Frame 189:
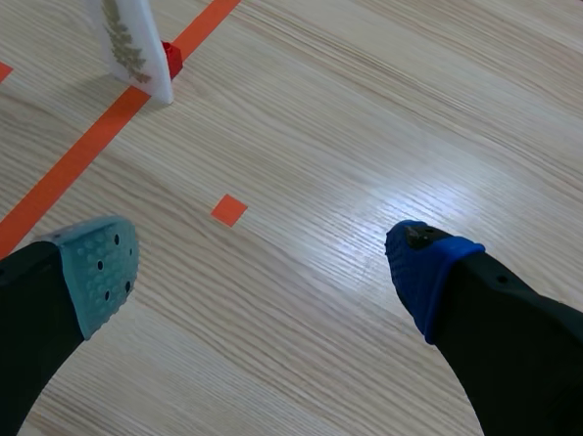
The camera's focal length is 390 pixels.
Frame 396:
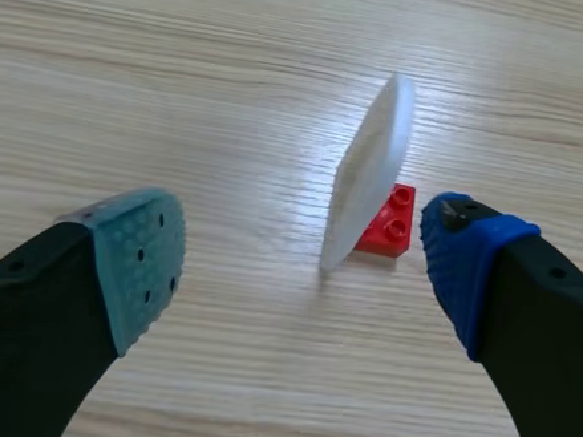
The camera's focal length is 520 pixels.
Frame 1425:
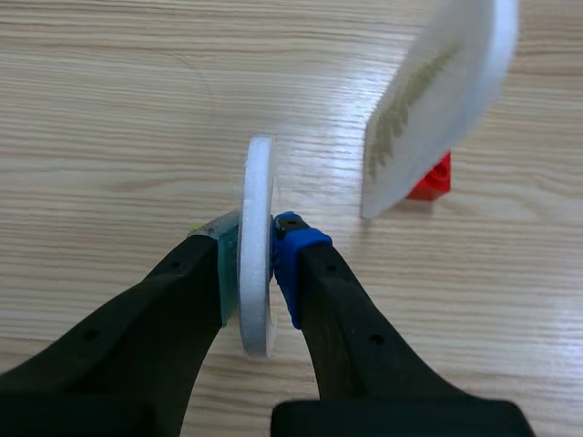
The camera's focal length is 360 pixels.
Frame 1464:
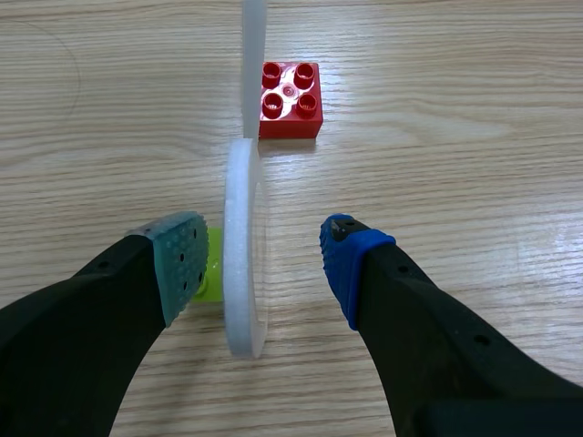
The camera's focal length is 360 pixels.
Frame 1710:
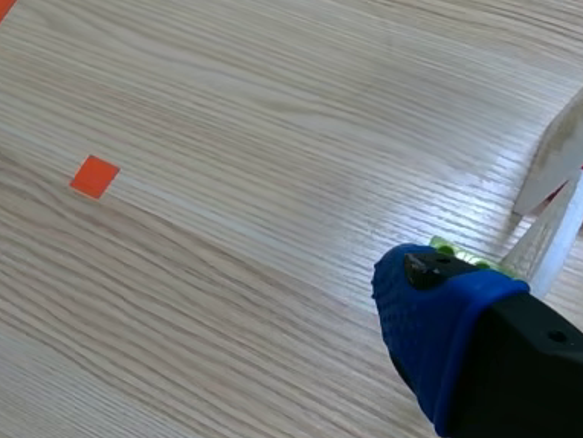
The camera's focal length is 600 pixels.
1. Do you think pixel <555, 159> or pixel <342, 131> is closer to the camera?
Pixel <555, 159>
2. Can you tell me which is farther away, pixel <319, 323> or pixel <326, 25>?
Pixel <326, 25>
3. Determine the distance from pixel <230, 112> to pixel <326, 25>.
Around 74 millimeters
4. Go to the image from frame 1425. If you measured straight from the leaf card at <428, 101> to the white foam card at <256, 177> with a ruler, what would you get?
Around 60 millimeters
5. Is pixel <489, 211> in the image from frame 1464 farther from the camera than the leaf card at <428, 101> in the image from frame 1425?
Yes
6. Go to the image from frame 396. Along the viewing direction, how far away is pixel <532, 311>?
Around 91 millimeters
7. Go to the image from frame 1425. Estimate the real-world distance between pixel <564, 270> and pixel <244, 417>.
Around 182 millimeters
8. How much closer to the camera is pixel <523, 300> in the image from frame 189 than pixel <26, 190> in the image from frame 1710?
232 millimeters
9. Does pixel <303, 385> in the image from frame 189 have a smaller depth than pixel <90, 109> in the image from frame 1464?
No
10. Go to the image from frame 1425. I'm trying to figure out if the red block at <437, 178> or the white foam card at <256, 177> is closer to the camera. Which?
The white foam card
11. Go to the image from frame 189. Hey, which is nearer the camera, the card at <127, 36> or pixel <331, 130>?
The card at <127, 36>
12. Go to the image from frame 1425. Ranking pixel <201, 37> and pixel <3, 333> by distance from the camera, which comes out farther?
Pixel <201, 37>
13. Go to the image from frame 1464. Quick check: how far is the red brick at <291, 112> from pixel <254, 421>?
Around 151 millimeters
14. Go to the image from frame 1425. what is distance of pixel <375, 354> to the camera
Around 61 millimeters
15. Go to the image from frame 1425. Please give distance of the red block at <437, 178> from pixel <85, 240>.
Around 181 millimeters
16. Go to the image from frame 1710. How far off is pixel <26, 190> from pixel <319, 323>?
Around 167 millimeters
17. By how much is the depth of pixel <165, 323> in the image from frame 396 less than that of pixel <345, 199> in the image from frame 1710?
50 millimeters
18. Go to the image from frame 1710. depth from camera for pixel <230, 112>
Around 320 millimeters
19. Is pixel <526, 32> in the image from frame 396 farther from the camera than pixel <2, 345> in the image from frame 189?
Yes
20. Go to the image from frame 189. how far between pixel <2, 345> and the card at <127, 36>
Around 244 millimeters
